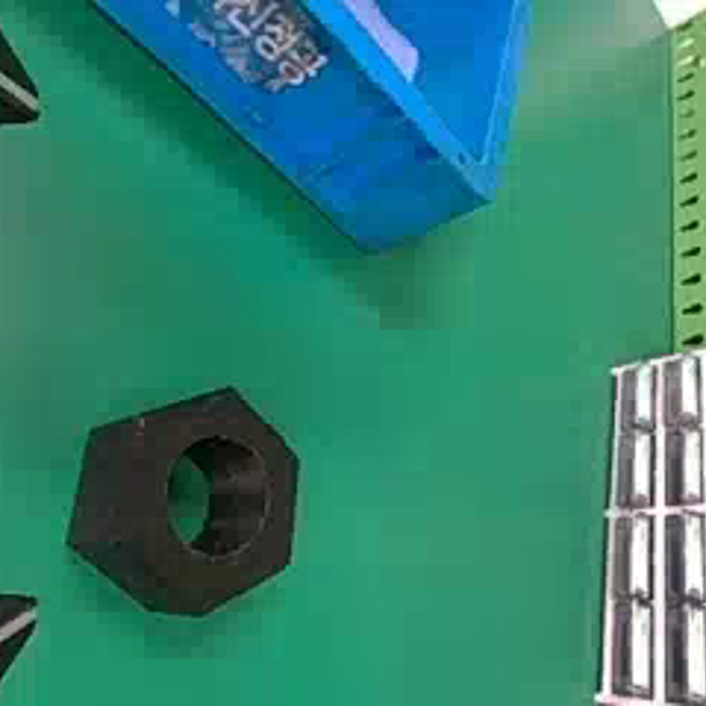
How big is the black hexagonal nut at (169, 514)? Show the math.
Actual size ~ 9.8 cm
Edges: (73, 545), (294, 476)
Apparent size = sqrt((294 - 73)**2 + (545 - 476)**2) = 232 px
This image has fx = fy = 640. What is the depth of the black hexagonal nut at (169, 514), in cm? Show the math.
Distance from the camera = focal length * actual size / apparent size = 640 * 9.8 / 232 = 27.0 cm
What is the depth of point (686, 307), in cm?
84.1
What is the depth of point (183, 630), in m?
0.298
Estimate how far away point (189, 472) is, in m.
0.317
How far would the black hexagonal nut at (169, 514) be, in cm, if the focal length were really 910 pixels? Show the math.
Distance from the camera = focal length * actual size / apparent size = 910 * 9.8 / 232 = 38.4 cm
